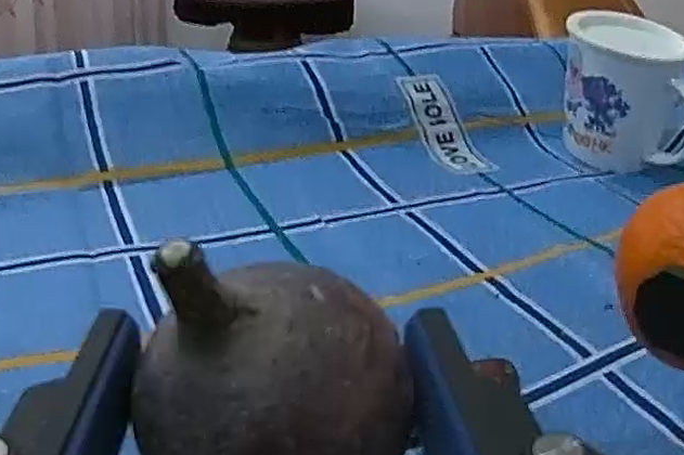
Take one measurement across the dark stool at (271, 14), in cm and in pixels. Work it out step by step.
Actual span: about 58.4 cm
Edges: (175, 14), (353, 14)
Apparent span = 353 - 175 = 178 px
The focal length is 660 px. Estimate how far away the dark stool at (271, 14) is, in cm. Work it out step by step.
Distance = focal length * actual span / apparent span = 660 * 58.4 / 178 = 216.5 cm
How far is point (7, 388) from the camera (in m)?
0.229
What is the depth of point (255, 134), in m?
0.428
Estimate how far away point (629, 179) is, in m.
0.420
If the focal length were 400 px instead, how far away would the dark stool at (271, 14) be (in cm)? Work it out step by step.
Distance = focal length * actual span / apparent span = 400 * 58.4 / 178 = 131.2 cm
